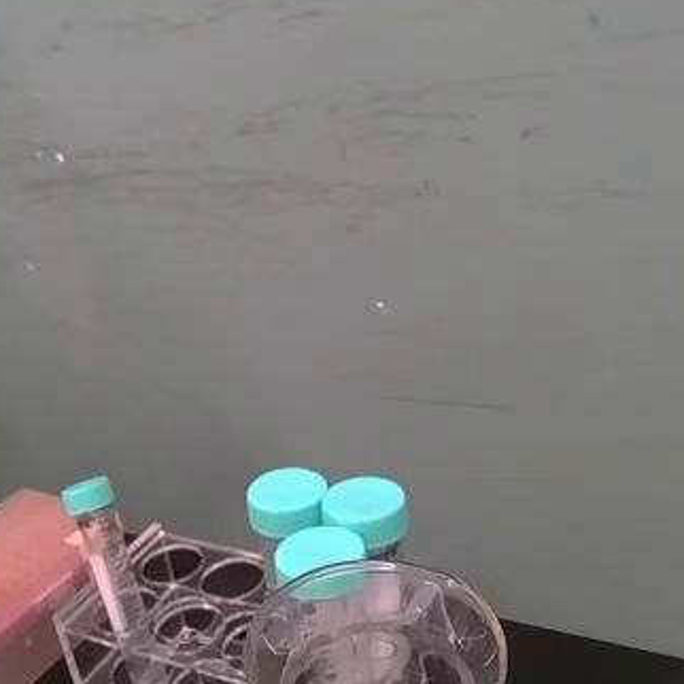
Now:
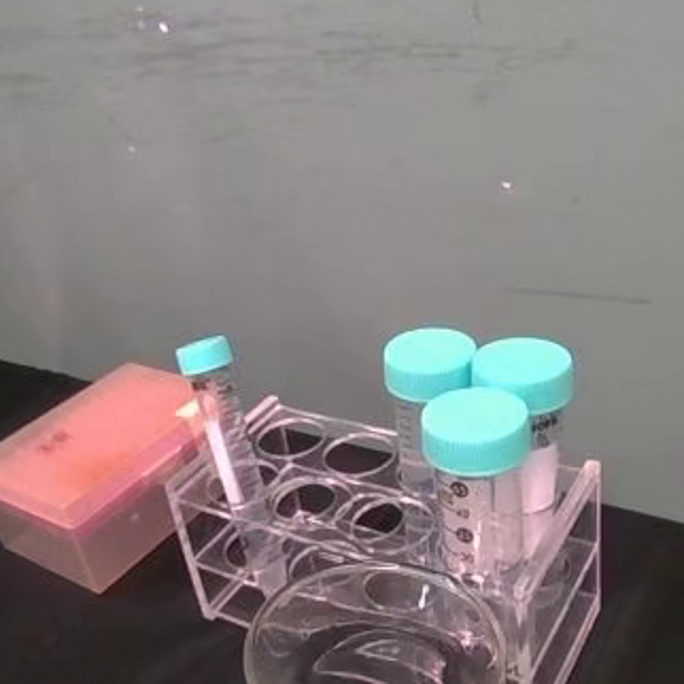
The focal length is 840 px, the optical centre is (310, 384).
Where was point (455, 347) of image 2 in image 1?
[308, 487]
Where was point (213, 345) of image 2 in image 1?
[96, 486]
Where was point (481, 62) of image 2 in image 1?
[351, 198]
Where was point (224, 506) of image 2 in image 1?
[108, 634]
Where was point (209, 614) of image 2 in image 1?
out of view
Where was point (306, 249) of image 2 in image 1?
[200, 361]
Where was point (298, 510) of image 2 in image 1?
[183, 628]
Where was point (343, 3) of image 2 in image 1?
[226, 143]
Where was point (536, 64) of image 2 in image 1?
[399, 201]
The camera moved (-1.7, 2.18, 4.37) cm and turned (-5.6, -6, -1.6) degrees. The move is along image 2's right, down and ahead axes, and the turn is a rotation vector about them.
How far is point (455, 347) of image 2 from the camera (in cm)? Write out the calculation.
Same point in image 1: (308, 487)
Lens distortion: small
Corrected for the turn = (308, 487) rotated by (5.6, 6, 1.6) degrees = (394, 406)
Parallax in x = 394 − 455 = -61 px
Pixels from centre = 394 − 310 = 84 px
Depth = (focal length × move right − pixels from centre × move ahead) ÷ parallax = (840 × (-1.7) − 84 × 4.37) ÷ (-61) = (-1428 − 367.08) ÷ (-61) = -1795.08 ÷ (-61) = 29.4 cm
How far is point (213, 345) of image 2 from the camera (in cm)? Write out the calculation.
Same point in image 1: (96, 486)
Lens distortion: small
Corrected for the turn = (96, 486) rotated by (5.6, 6, 1.6) degrees = (187, 397)
Parallax in y = 397 − 345 = 52 px
Pixels from centre = 397 − 384 = 13 px
Depth = (focal length × move down − pixels from centre × move ahead) ÷ parallax = (840 × 2.18 − 13 × 4.37) ÷ 52 = (1831.2 − 56.81) ÷ 52 = 1774.39 ÷ 52 = 34.1 cm
